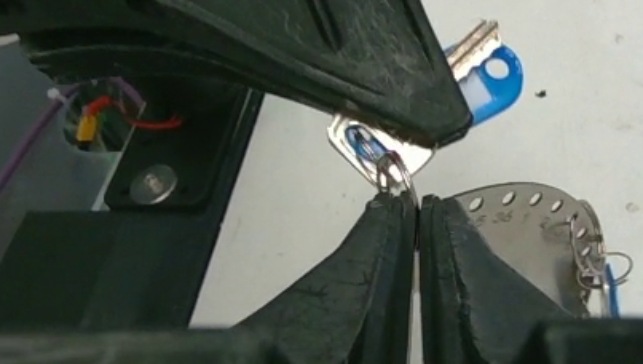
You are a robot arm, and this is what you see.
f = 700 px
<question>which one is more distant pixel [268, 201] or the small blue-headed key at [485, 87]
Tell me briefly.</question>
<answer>Probably pixel [268, 201].</answer>
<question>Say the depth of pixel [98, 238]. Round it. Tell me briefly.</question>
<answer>Depth: 18 inches.</answer>
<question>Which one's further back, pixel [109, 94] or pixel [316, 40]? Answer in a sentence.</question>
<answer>Pixel [109, 94] is the more distant one.</answer>
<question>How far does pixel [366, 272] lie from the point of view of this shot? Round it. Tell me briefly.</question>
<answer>Approximately 4 inches.</answer>
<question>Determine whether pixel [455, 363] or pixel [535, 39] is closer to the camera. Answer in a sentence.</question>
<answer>Pixel [455, 363] is in front.</answer>
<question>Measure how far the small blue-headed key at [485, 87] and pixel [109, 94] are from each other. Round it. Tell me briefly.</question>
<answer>Approximately 15 inches.</answer>
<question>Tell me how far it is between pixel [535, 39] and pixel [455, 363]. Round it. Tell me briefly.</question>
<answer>Straight line: 18 inches.</answer>
